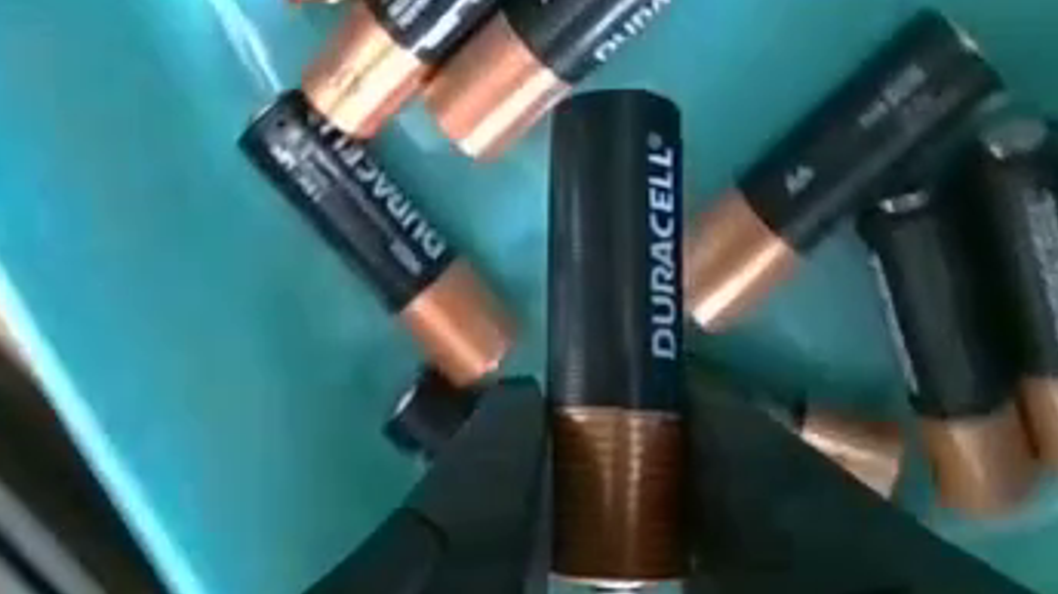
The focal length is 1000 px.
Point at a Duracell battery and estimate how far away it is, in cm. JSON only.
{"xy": [364, 216], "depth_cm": 14.3}
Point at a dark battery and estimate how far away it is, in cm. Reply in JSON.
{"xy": [899, 109], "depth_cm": 12.5}
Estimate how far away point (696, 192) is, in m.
0.143
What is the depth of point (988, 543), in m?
0.154
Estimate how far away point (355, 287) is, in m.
0.154
